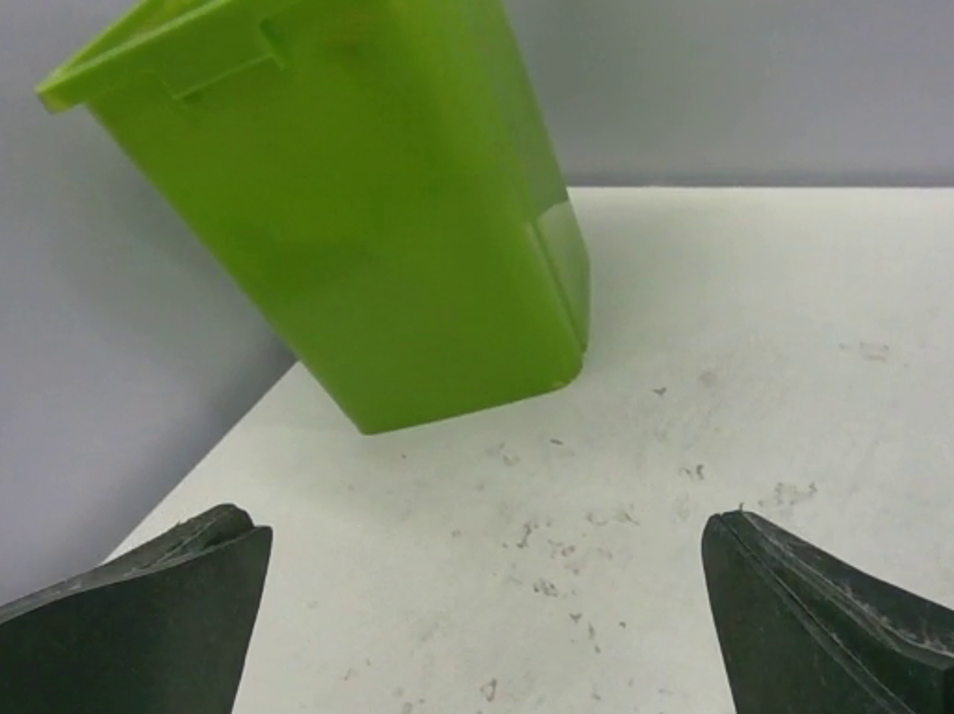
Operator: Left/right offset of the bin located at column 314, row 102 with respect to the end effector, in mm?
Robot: The left/right displacement of the bin located at column 314, row 102 relative to the tool tip is 114 mm left.
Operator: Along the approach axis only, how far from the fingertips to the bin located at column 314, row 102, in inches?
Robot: Moving straight along its axis, the tool tip reaches the level of the bin located at column 314, row 102 after 16.0 in.
